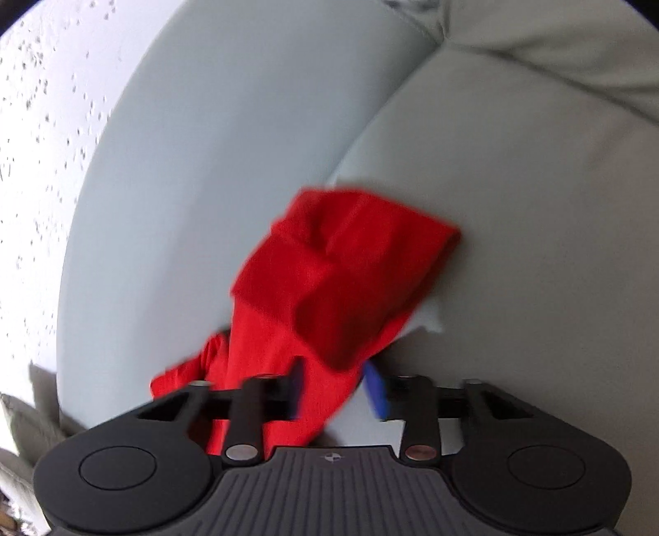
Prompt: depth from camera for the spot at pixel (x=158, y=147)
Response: ~250 mm

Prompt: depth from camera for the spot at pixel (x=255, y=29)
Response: ~209 mm

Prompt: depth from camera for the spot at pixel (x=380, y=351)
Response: ~142 mm

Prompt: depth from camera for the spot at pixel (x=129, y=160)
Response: ~252 mm

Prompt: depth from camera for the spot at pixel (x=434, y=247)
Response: ~130 mm

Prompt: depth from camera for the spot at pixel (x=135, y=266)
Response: ~301 mm

